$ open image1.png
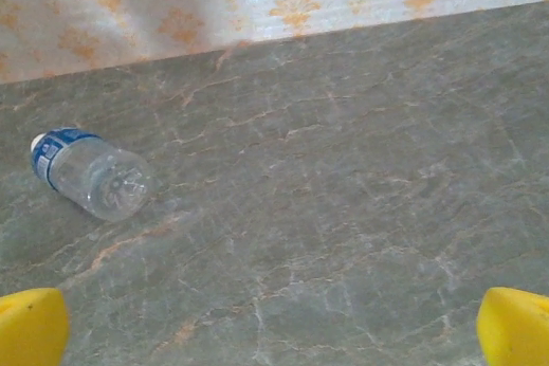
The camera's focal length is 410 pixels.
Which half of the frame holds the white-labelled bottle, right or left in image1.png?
Left.
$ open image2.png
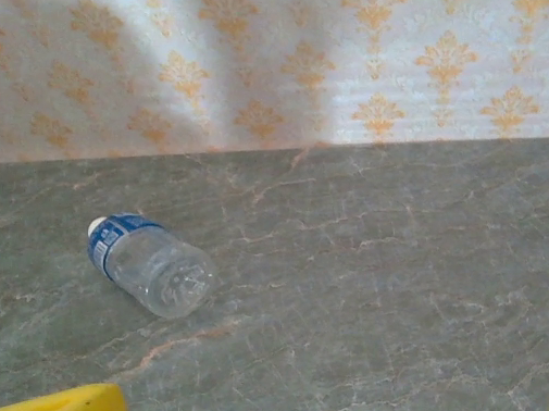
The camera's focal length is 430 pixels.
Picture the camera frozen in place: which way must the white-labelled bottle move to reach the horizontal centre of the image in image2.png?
Right.
